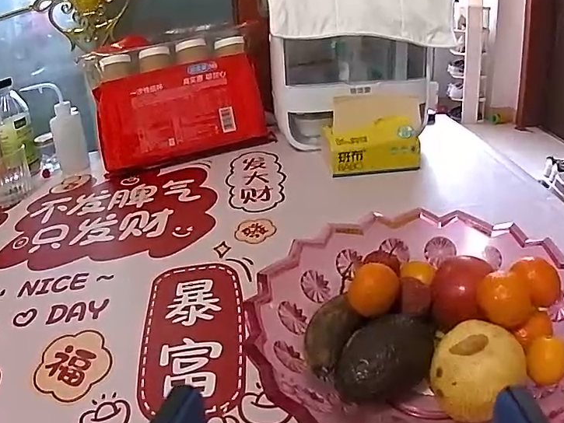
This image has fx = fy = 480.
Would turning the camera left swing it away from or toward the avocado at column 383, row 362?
away from

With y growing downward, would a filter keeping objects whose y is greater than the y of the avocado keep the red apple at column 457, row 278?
no

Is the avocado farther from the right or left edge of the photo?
left

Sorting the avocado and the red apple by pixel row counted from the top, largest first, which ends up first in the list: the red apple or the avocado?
the avocado

